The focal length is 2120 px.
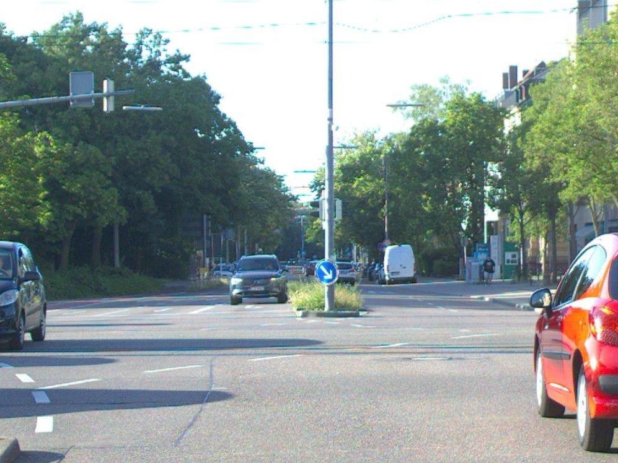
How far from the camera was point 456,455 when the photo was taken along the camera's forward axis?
14.2 m

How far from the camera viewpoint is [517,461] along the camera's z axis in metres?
13.9

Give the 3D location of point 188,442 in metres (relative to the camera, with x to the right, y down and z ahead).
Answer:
(-0.87, 1.51, 15.28)

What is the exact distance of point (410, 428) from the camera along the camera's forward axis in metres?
16.2

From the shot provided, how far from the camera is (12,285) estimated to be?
99.0ft

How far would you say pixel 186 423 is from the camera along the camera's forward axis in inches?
664

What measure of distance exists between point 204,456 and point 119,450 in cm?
79

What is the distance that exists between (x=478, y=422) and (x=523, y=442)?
5.01 ft

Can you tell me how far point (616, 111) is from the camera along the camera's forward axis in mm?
76421

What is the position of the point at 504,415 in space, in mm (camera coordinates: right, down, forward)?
(1569, 1476, 17049)

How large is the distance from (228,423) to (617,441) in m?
4.36

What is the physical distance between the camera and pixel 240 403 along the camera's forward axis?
1870cm

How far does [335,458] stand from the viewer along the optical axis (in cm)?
1413

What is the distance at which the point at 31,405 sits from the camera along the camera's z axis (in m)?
19.0

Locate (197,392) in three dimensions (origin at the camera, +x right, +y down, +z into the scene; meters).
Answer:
(-1.06, 1.52, 20.20)
